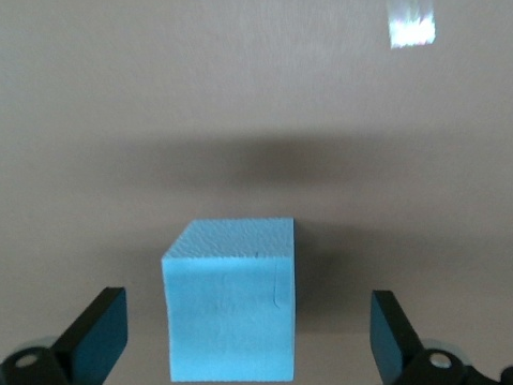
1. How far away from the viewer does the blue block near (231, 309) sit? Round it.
19 centimetres
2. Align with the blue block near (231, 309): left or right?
Left
